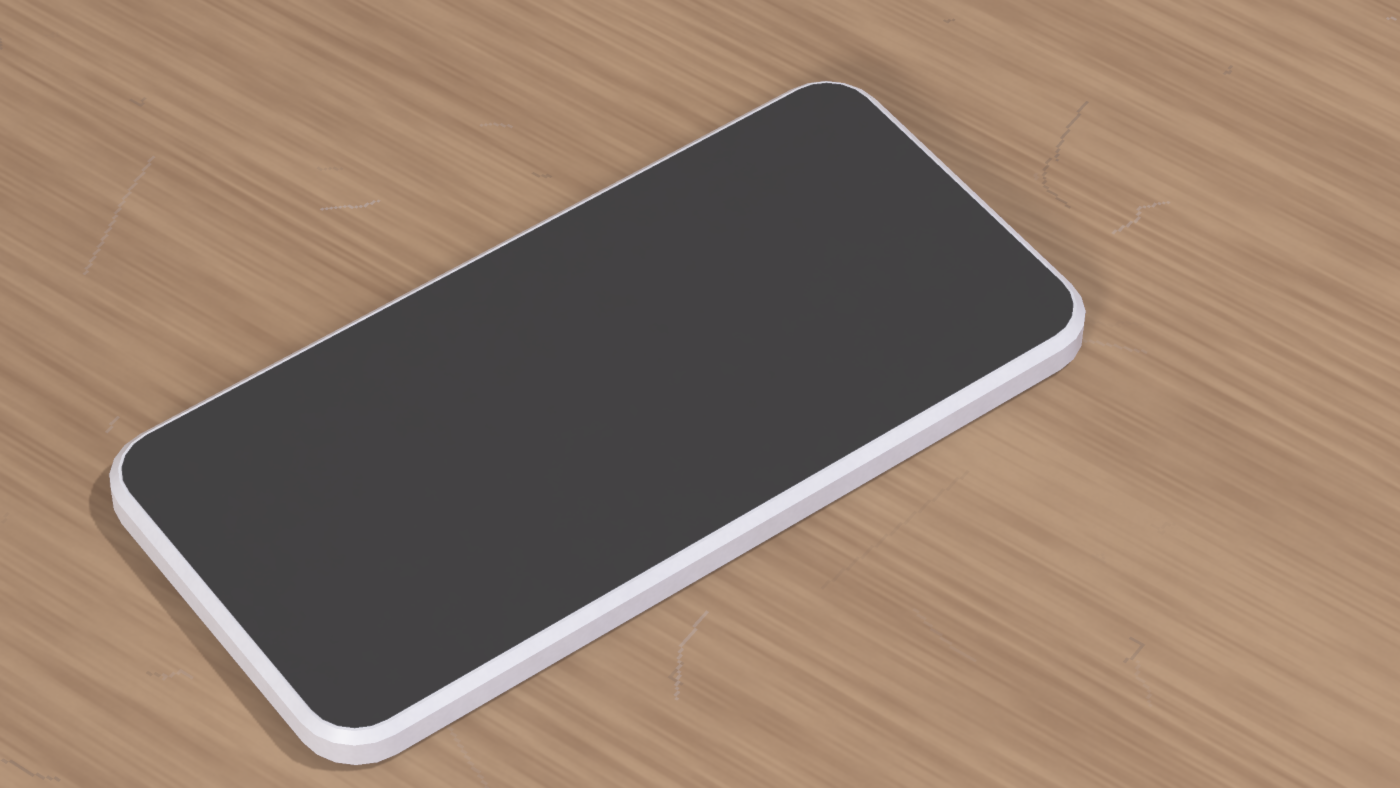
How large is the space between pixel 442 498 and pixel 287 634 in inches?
1.36

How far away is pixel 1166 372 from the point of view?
689 mm

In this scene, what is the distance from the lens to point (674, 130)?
0.72 m

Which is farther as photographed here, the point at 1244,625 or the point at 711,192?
the point at 711,192

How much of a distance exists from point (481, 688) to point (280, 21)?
153mm

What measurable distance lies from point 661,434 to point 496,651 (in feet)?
0.16

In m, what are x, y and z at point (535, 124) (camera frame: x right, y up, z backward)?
(-0.028, 0.046, -0.723)

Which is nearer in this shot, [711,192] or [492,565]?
[492,565]

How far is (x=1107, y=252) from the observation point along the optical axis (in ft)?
2.31

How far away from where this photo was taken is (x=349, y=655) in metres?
0.64

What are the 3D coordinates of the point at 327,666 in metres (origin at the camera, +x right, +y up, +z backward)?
(-0.056, -0.041, -0.639)

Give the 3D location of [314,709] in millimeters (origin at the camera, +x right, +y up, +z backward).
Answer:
(-57, -47, -634)

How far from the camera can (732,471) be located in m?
0.66

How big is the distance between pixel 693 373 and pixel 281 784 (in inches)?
3.80

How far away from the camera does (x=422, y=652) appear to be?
64.1cm

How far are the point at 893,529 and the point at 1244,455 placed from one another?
58 millimetres

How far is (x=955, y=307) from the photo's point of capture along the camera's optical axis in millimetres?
686

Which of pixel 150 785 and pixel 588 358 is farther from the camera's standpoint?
pixel 588 358

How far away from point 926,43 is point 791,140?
0.04 meters

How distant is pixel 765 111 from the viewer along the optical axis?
2.344 ft

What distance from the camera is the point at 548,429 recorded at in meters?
0.67
